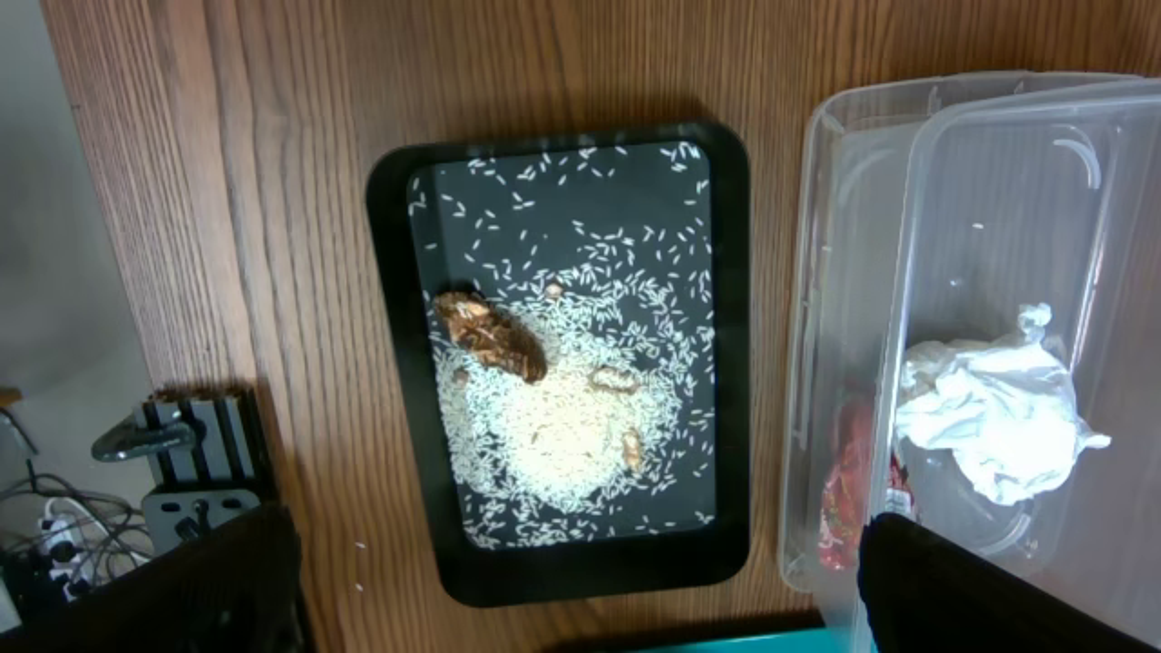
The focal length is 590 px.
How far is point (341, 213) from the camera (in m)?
0.32
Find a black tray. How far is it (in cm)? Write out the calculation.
Location: (686, 555)
Endpoints: (553, 138), (592, 594)
Span in the image = sqrt((592 - 553)**2 + (594 - 138)**2) = 458 px
Actual span ~ 28.4 cm
Distance from the camera = focal length * actual span / span in the image = 590 * 28.4 / 458 = 36.6 cm
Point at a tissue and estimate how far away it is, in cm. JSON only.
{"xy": [985, 390], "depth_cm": 30.9}
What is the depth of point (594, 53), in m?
0.30
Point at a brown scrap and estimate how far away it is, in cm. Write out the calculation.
Location: (490, 334)
Endpoints: (435, 299), (544, 374)
Span in the image = sqrt((544 - 435)**2 + (374 - 299)**2) = 132 px
Actual span ~ 7.5 cm
Distance from the camera = focal length * actual span / span in the image = 590 * 7.5 / 132 = 33.5 cm
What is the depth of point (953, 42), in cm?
30.9
